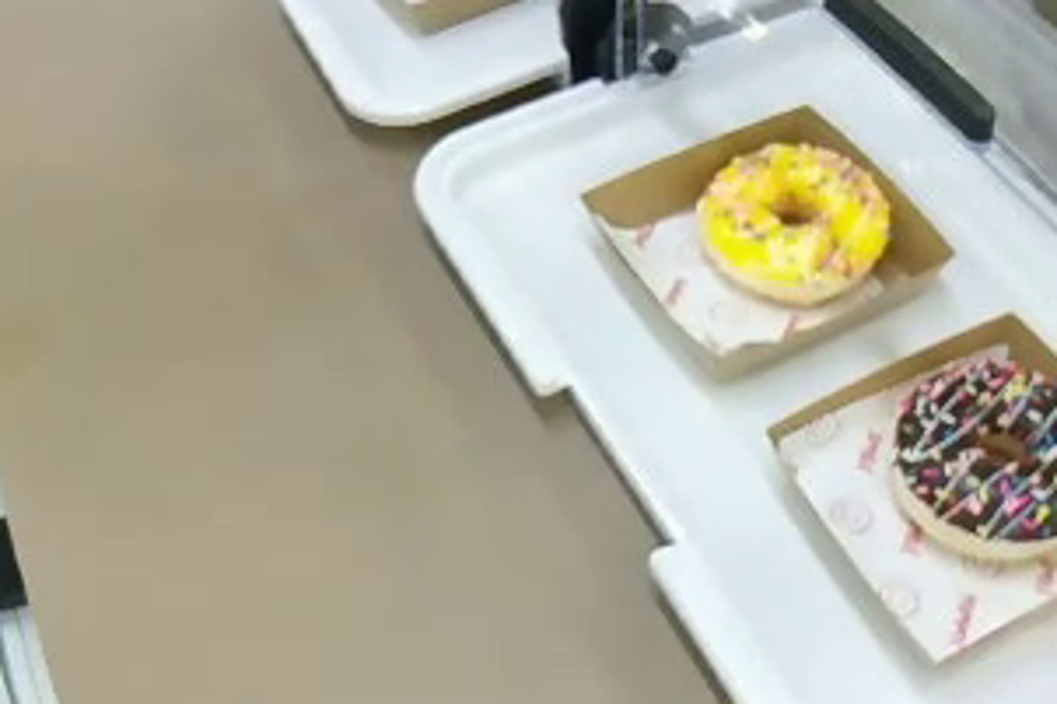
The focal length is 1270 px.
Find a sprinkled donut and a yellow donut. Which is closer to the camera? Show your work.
Sprinkled donut: pixel (1002, 450), depth ≈ 52.7 cm
Yellow donut: pixel (792, 211), depth ≈ 63.2 cm
Compare the depths: 52.7 < 63.2
Answer: sprinkled donut
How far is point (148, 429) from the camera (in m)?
0.611
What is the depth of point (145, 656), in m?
0.540
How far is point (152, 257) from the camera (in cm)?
67.8
